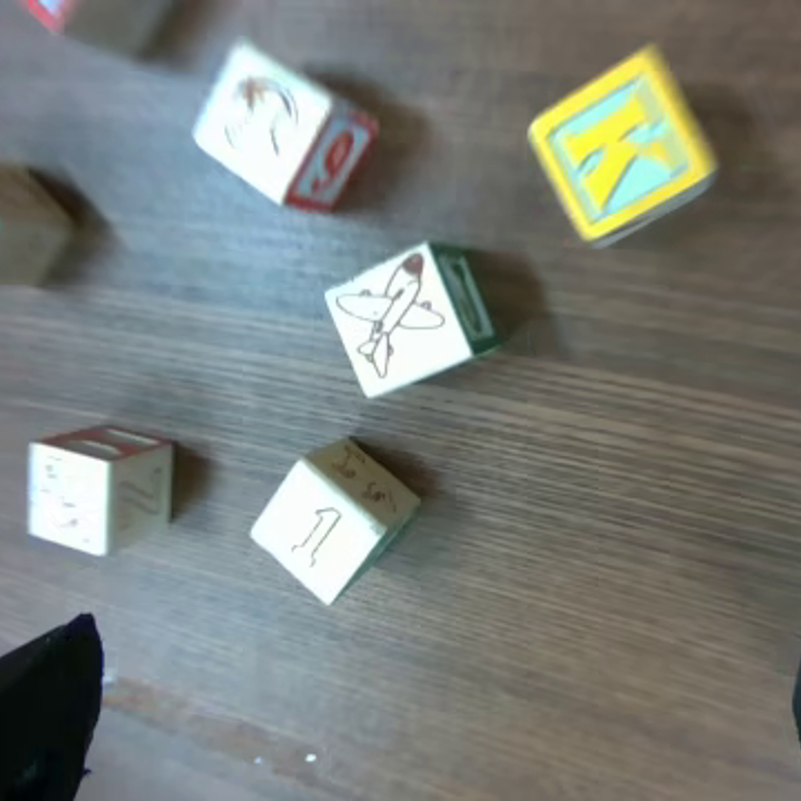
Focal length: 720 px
[request] How far forward, along the gripper's axis, is the numbered cube at 281,132 from the tips of the jaws? Give it in inches.
[reply] 4.7
[request] How far forward, along the gripper's axis, is the pinched cube at 339,510 from the tips of the jaws? Give it in inches.
[reply] 3.6
[request] How far forward, along the gripper's axis, is the plane cube at 408,310 from the tips of the jaws? Give it in inches.
[reply] 3.9
[request] How much should the claw move across and up or down to aim at the numbered cube at 281,132? Give it in inches.
[reply] 1.7 to the left and 2.2 up
[request] Which direction and how far sideways to align the fingertips with the plane cube at 408,310? Give it in inches.
[reply] 0.4 to the left
